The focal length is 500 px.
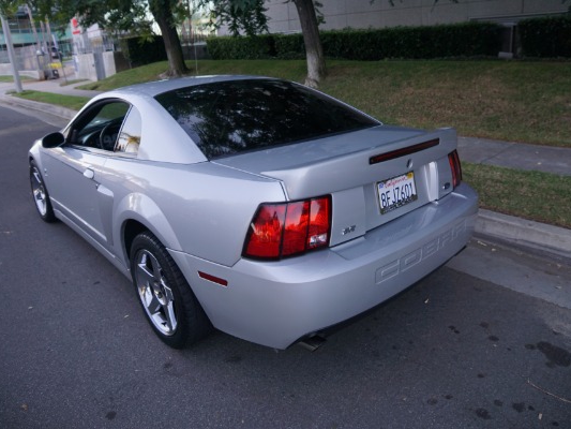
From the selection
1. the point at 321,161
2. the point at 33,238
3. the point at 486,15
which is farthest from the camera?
the point at 486,15

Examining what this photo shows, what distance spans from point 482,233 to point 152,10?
1107cm

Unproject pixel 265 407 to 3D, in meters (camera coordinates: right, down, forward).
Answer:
(-0.11, 1.00, 2.60)

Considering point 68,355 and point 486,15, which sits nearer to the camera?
point 68,355

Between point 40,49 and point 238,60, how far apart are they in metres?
22.3

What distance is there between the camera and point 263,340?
251 cm

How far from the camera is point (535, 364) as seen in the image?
281 cm

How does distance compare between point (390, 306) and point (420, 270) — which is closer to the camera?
point (420, 270)

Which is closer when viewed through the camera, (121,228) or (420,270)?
(420,270)

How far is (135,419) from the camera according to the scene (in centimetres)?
255

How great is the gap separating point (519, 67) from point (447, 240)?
8638 mm

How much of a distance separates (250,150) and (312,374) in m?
1.33

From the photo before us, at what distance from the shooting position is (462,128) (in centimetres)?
809

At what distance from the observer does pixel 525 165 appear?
6.01 metres

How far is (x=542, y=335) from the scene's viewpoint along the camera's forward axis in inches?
121

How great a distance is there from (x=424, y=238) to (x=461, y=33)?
1212 cm

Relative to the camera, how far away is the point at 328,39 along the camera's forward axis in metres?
16.4

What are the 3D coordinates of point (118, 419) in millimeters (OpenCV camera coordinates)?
(-854, 1048, 2549)

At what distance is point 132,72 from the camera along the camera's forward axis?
2169cm

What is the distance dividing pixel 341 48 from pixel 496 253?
13242 millimetres

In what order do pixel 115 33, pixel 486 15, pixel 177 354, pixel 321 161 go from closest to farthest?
pixel 321 161, pixel 177 354, pixel 486 15, pixel 115 33

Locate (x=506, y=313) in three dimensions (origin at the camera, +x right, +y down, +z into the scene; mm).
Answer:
(1463, 657, 3333)

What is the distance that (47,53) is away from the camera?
33814mm
